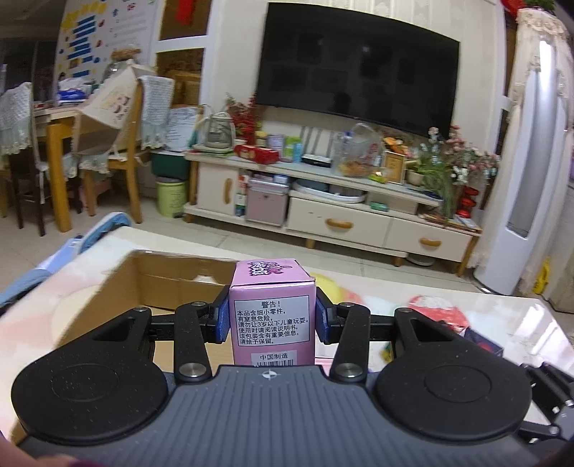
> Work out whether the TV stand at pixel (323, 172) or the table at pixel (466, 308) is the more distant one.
TV stand
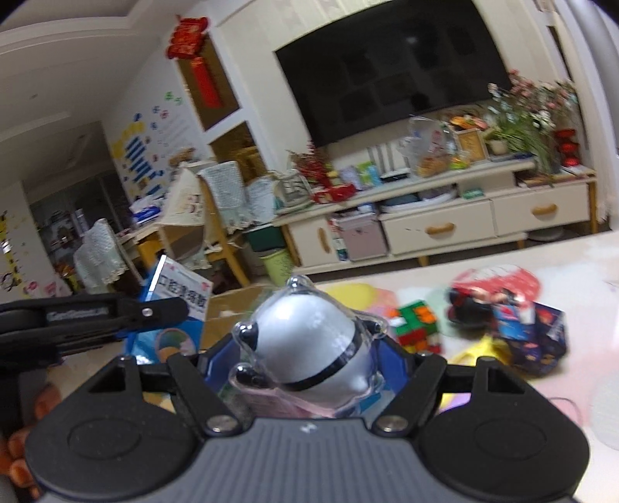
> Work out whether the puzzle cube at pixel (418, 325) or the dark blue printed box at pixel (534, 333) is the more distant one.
puzzle cube
